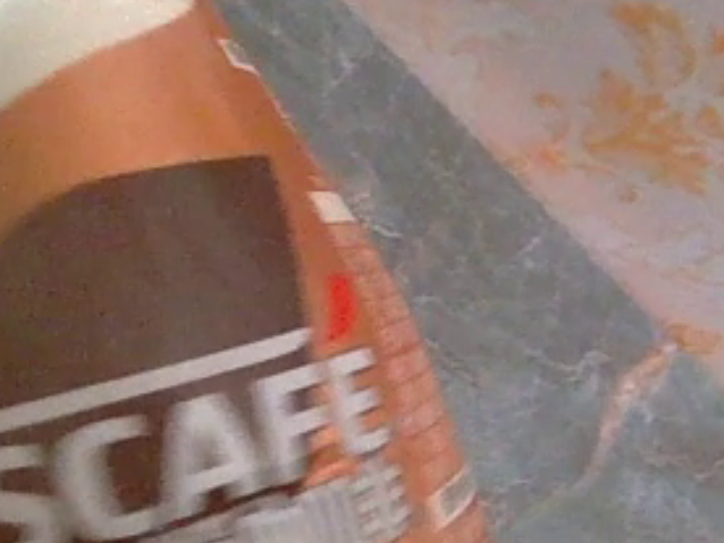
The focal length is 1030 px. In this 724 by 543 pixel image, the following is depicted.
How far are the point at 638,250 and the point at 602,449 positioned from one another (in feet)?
0.141

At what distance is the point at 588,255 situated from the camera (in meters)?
0.212

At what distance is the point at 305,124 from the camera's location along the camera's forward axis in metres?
0.164

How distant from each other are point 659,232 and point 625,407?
38 millimetres

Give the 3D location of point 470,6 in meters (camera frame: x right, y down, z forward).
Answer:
(0.018, -0.044, 0.175)

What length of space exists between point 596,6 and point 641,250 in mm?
68

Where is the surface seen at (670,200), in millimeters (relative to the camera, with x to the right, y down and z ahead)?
(60, -14, 202)

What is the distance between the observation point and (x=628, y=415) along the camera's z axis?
8.56 inches

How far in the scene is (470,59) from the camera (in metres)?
0.186

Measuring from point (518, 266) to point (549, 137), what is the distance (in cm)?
2.5

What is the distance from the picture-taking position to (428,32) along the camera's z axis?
7.13 inches

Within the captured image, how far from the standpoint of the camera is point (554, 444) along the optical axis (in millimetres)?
200

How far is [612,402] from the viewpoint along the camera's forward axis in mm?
214

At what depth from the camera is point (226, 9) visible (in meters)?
0.156

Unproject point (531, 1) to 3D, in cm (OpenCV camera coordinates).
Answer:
(2.8, -4.4, 17.1)

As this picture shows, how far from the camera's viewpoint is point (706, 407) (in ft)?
0.785

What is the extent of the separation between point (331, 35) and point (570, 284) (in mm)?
73
